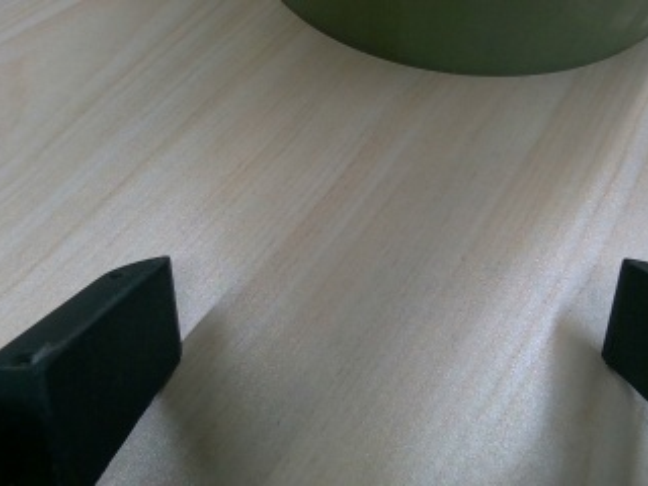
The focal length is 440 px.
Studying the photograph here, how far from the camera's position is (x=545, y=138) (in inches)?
4.75

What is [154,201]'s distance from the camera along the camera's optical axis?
0.386 feet

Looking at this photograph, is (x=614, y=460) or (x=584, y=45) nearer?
(x=614, y=460)

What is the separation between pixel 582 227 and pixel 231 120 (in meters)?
0.100

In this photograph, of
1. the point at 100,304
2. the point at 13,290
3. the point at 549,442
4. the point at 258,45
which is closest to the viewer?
the point at 100,304

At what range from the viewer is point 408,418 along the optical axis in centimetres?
9.0

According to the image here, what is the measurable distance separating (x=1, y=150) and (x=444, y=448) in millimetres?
139

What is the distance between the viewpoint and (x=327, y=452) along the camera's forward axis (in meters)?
0.088

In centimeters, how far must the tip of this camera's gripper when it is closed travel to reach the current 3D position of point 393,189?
2.2

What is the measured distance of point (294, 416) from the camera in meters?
0.092

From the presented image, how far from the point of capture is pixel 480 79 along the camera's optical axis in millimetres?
132

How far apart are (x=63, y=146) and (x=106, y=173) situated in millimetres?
17

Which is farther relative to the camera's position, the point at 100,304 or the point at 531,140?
the point at 531,140

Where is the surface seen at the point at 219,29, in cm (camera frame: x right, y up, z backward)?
(-3.4, 7.1, -14.7)

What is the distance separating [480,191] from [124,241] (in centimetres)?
9.2

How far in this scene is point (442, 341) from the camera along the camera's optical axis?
0.318 feet

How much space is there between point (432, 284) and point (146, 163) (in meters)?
0.083

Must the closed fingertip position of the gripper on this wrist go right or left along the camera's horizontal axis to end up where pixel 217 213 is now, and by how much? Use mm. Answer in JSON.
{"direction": "left", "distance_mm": 44}

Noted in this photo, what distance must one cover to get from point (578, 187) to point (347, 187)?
62 mm

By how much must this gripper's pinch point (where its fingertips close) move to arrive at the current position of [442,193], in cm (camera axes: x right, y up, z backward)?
(1.4, 2.1, -0.2)

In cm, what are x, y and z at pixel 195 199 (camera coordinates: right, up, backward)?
(-3.3, 1.1, -11.7)

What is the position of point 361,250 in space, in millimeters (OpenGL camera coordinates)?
(9, -2, -108)

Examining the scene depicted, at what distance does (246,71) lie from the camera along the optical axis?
13.8cm

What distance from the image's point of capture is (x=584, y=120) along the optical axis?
0.123m

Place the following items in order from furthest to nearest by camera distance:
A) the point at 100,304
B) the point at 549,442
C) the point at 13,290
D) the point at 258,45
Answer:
the point at 258,45 > the point at 13,290 > the point at 549,442 > the point at 100,304

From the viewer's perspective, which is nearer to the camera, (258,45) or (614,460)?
(614,460)

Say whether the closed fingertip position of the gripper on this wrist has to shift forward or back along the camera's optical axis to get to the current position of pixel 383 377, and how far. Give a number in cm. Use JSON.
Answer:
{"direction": "back", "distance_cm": 1.8}
